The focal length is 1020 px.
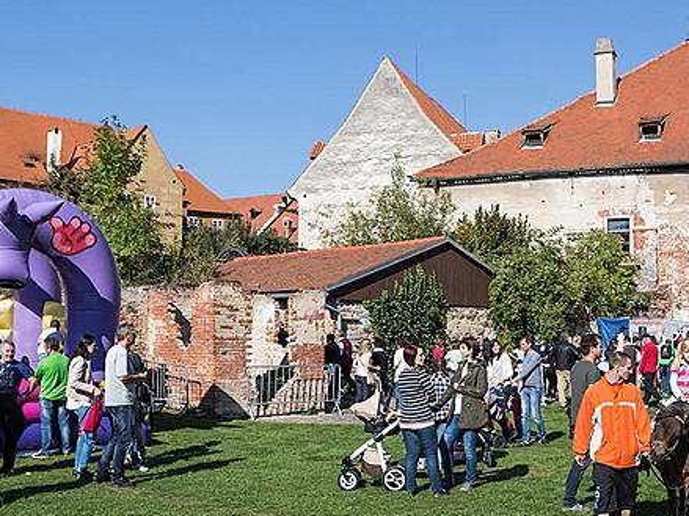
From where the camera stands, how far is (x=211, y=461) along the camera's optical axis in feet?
48.4

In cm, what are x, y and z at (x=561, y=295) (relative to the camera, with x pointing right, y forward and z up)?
(637, 2976, -111)

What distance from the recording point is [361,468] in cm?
1279

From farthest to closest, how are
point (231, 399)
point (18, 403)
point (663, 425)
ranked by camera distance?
point (231, 399) → point (18, 403) → point (663, 425)

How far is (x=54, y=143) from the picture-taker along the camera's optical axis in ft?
206

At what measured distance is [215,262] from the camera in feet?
110

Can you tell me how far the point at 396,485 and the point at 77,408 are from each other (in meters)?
4.73

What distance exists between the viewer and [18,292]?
1775 centimetres

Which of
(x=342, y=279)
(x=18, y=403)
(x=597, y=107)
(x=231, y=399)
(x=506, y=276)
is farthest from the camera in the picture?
(x=597, y=107)

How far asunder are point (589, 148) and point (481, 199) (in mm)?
4940

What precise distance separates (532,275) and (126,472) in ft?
58.0

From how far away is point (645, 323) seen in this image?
29866 mm

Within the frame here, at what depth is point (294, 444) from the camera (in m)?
16.5

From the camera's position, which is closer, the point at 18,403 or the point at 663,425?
the point at 663,425

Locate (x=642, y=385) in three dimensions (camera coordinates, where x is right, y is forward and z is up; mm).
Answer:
(6282, 21180, -2680)

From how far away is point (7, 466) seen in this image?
45.1ft

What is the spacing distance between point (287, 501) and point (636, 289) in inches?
1127

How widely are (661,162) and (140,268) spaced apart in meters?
19.6

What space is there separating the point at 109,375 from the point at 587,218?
30.2 m

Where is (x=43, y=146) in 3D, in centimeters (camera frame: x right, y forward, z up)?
(-1823, 6376, 676)

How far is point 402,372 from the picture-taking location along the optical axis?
11353mm

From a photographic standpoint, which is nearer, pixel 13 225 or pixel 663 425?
pixel 663 425

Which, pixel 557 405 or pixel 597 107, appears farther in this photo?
pixel 597 107
